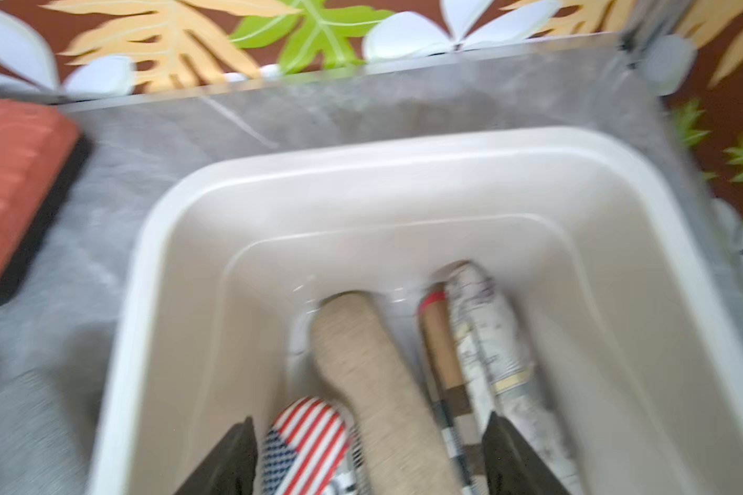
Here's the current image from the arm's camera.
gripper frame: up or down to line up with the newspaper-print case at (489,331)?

down

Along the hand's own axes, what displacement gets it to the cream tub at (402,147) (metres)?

right 0.019 metres / up 0.052 metres / forward 0.102 metres

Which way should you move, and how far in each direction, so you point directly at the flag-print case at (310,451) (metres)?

left 0.032 metres / down 0.123 metres

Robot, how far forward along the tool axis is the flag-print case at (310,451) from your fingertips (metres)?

0.082 metres

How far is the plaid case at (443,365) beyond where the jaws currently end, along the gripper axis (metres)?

0.122 metres

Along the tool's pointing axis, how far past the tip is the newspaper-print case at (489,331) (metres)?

0.107 metres

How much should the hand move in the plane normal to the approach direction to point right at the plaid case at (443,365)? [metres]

right 0.057 metres / down 0.092 metres

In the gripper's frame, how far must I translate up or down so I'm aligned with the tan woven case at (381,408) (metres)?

down 0.119 metres

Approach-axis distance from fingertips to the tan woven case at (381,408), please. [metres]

0.110 metres

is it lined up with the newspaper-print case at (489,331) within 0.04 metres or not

no

